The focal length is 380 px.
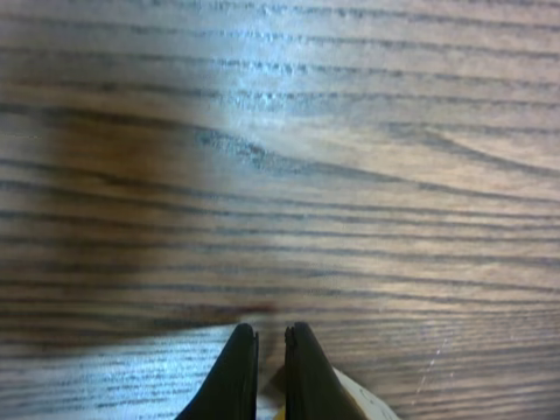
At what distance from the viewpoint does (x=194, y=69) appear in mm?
88

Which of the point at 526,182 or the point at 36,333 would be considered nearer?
the point at 36,333

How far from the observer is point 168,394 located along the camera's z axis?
104mm

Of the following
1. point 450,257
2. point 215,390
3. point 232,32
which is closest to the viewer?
point 215,390

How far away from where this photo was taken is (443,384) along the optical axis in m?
0.135

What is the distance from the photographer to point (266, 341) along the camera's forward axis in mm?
110

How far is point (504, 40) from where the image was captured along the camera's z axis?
0.112 meters

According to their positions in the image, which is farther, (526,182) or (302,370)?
(526,182)

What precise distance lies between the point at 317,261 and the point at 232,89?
0.172 ft

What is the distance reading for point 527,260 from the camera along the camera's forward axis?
134 millimetres

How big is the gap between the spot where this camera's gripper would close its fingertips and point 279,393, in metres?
0.030

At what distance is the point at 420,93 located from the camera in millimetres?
107

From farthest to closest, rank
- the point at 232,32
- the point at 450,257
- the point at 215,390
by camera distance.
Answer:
the point at 450,257 → the point at 232,32 → the point at 215,390

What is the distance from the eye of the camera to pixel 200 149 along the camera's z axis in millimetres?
93

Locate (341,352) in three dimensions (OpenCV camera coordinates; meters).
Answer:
(0.019, 0.045, 0.119)

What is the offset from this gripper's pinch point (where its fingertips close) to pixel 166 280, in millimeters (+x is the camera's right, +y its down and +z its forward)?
(-25, -16, 2)

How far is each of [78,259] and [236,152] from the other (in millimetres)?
46

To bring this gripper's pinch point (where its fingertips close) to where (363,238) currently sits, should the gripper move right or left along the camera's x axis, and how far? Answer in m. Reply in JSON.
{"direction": "right", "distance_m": 0.028}

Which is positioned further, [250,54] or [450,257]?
[450,257]

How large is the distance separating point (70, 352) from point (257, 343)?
49mm

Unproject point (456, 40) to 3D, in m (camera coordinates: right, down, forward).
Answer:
(0.049, -0.048, 0.107)

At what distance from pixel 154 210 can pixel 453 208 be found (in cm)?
8.9

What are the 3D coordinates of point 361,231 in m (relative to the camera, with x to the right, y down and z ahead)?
(0.023, 0.006, 0.111)

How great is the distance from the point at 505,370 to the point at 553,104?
3.76 inches

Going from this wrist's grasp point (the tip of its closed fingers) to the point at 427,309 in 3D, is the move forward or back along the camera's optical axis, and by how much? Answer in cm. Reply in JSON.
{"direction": "forward", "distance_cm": 3.0}

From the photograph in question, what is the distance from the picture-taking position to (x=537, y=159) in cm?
12.5

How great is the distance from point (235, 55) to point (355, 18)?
0.033 metres
